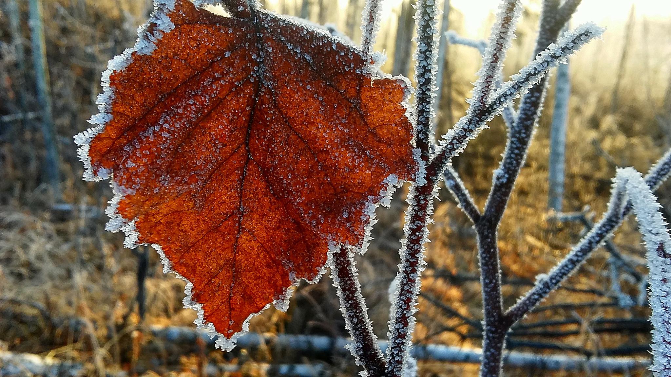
**Is it pixel x=217, y=283 or the fallen log near x=419, y=350 that's closer to the camera?**
Pixel x=217, y=283.

**From this vantage point, how far off is pixel x=132, y=215? Round it.**
About 62 centimetres.

**How far away from the viewer does pixel x=454, y=143 sit? Round it.**
About 66 centimetres.

**Determine the distance from the fallen log near x=419, y=350 to pixel x=132, y=215. Round it.**
About 210 centimetres.

